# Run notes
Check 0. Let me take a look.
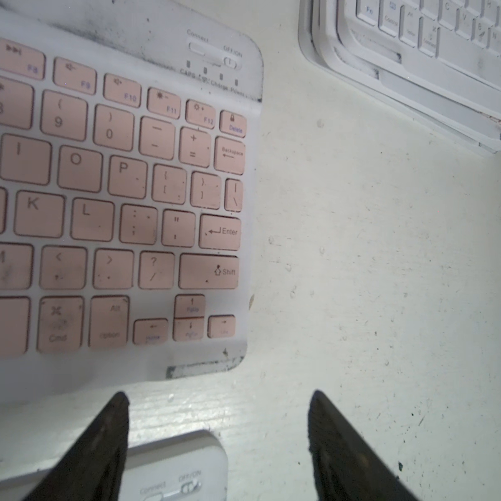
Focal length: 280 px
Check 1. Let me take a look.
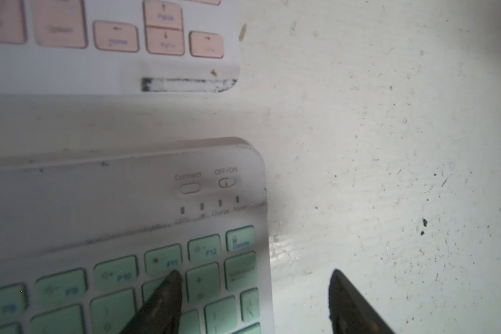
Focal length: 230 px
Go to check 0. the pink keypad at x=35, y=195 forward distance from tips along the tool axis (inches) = 1.1
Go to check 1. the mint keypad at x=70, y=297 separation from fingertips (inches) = 2.5
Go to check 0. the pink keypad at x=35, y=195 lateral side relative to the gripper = left
